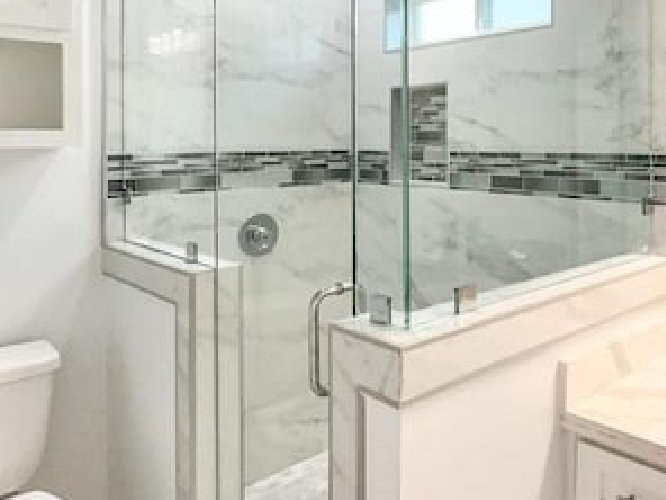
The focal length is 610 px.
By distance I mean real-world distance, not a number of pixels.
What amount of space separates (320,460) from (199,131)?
1363 mm

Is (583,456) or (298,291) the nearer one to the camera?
(583,456)

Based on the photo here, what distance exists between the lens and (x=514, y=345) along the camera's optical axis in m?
1.29

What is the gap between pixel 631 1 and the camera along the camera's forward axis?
1655 millimetres

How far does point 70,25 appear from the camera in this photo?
1960mm

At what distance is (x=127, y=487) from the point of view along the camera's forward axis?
2360mm

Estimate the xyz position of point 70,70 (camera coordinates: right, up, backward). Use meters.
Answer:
(-0.77, 0.56, -2.01)

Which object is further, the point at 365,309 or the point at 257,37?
the point at 257,37

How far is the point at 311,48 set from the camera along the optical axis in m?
2.54

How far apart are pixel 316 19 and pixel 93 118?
0.90 meters

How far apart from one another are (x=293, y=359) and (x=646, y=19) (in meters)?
1.81

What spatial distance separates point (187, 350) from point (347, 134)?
1.04 meters

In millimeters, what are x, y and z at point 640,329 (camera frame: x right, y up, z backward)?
(834, -221, -1582)

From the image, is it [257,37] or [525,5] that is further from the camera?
[257,37]

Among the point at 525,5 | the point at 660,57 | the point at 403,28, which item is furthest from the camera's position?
the point at 525,5

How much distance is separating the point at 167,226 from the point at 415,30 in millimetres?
1152

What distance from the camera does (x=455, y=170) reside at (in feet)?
6.46

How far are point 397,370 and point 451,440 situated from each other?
0.71 ft

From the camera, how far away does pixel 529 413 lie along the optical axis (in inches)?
53.4

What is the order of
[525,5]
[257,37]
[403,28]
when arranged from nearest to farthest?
[403,28] → [525,5] → [257,37]

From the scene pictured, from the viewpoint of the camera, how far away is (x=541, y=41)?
75.7 inches

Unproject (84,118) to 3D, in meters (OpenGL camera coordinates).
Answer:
(-0.79, 0.45, -2.19)

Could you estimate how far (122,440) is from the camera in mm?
2355
